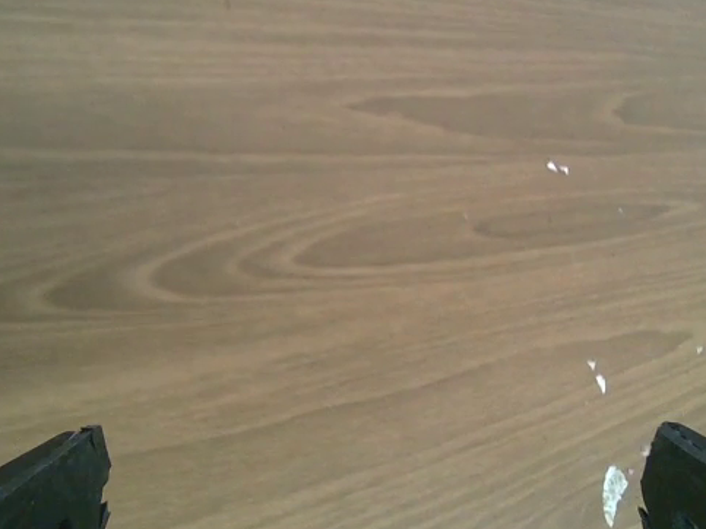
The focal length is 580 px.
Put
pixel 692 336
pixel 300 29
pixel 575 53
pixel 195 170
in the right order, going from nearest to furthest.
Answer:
pixel 195 170 → pixel 300 29 → pixel 692 336 → pixel 575 53

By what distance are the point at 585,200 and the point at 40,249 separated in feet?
0.91

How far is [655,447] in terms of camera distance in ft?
0.29

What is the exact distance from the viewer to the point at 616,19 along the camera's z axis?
0.41m

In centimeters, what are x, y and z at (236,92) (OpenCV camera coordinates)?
(-5.3, -7.8, 26.1)

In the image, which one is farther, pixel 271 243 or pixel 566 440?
pixel 566 440

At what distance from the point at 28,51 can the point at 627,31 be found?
383 mm

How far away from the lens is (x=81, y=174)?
22.3 centimetres

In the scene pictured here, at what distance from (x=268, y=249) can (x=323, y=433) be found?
78mm

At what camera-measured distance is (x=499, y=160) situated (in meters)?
0.31

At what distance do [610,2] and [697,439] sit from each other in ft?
1.36

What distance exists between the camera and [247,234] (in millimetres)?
241

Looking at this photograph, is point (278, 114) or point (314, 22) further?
point (314, 22)

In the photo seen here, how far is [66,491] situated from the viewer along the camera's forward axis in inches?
3.32

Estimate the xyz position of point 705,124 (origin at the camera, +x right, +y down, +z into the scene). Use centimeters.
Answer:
(25.7, -10.2, 40.8)

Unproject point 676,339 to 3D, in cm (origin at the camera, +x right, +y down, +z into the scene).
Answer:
(18.5, 4.3, 32.2)

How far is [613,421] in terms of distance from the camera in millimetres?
284

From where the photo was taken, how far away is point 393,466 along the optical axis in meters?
0.23

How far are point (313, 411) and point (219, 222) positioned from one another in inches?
3.37

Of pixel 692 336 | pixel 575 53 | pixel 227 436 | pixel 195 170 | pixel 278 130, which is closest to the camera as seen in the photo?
pixel 227 436

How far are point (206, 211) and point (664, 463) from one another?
193 mm

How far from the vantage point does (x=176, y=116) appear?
0.806 ft

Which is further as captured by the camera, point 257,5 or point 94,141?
point 257,5
